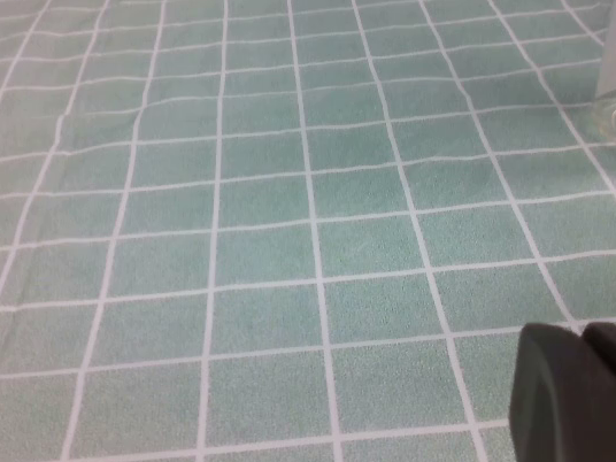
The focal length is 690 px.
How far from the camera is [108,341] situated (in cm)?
28.7

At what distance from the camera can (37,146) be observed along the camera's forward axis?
15.68 inches

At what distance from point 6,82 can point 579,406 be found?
1.487ft

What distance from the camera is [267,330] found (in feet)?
0.932

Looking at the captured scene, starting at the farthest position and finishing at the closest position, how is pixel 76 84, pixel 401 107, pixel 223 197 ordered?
1. pixel 76 84
2. pixel 401 107
3. pixel 223 197

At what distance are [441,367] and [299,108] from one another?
0.645ft

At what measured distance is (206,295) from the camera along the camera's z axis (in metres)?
0.301

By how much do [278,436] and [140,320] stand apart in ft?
0.275

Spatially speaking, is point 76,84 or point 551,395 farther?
point 76,84

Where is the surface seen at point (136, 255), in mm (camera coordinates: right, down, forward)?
(-80, 12, 324)

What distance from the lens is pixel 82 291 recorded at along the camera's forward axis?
309 millimetres

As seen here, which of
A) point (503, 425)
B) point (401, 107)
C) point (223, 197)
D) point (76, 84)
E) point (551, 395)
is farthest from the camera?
point (76, 84)

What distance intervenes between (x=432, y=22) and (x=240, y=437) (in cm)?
33.1

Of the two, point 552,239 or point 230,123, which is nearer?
point 552,239

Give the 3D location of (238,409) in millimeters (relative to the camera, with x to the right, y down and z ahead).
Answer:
(-26, 66, 257)

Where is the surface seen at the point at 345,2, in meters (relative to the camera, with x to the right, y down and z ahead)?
(0.027, -0.167, 0.509)

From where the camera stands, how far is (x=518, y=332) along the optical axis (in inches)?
10.77

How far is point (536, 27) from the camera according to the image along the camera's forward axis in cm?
45.7

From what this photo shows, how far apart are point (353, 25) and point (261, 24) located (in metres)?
0.065

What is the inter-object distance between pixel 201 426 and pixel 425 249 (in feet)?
0.412

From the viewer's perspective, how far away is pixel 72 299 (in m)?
0.306

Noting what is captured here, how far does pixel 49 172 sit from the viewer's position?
37.8 cm
